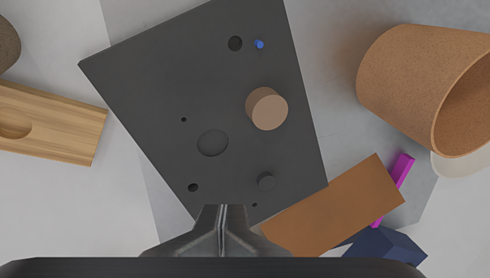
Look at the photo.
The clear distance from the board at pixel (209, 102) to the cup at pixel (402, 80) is 5 cm.
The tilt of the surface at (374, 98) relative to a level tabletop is 88 degrees.
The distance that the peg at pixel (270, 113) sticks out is 2 cm.
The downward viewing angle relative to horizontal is 55 degrees.
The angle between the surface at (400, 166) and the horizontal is 90 degrees.
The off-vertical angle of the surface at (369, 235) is 0 degrees.
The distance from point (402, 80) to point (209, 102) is 14 cm.
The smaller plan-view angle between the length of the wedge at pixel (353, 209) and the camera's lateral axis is 27 degrees.
